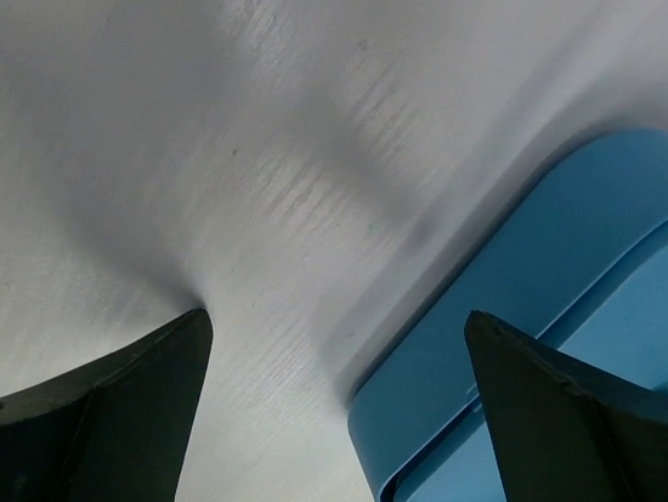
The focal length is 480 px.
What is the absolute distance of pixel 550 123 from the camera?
0.487 ft

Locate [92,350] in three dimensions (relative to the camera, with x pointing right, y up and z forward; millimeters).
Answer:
(-72, -30, 143)

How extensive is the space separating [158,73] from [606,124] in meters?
0.14

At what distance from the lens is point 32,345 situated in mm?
133

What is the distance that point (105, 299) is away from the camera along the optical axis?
0.433 feet

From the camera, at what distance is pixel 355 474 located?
283mm

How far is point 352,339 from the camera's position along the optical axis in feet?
0.61

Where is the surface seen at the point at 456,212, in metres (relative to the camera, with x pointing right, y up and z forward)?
(0.042, 0.013, 0.160)

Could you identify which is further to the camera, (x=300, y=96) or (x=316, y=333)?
(x=316, y=333)

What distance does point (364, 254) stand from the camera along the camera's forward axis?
15.8cm

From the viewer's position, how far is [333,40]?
10.8 cm

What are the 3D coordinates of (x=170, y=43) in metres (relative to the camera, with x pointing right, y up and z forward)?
(-0.033, 0.042, 0.096)

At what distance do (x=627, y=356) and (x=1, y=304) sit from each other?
205 mm

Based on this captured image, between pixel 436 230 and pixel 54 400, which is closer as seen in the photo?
pixel 54 400

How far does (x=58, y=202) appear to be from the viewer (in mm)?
109

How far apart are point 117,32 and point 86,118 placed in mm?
19

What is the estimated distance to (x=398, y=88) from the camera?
0.12m

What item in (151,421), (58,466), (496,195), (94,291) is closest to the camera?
(58,466)

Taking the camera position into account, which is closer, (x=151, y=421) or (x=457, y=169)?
(x=151, y=421)

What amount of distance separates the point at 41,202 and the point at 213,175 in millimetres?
38

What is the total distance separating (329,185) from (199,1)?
5.6 cm

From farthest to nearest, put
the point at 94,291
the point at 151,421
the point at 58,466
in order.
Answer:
the point at 94,291
the point at 151,421
the point at 58,466

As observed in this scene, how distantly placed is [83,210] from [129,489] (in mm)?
63
